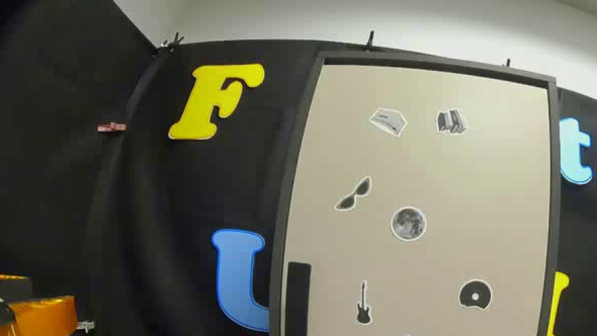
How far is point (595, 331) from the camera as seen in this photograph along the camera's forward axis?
0.663m

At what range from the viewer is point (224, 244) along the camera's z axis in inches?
36.28

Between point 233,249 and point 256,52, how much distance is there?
29.55 inches

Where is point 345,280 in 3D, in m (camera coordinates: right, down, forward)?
(0.057, 0.167, 0.403)

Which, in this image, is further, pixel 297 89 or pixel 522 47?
pixel 522 47

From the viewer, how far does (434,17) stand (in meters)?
1.267

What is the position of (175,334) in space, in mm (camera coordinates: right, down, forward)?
(-446, 537, 870)

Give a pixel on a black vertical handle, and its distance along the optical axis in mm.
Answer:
(296, 311), 402 mm

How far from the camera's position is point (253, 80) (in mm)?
1079

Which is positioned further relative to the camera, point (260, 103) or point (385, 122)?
point (260, 103)

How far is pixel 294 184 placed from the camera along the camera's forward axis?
46.5cm

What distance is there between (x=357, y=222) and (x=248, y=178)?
0.607 metres

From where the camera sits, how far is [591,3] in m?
1.278

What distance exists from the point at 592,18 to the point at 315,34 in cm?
178.6

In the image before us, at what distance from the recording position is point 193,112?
1.057 metres

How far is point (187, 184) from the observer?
0.986 m

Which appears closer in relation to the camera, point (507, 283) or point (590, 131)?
point (507, 283)

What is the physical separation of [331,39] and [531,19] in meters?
1.118
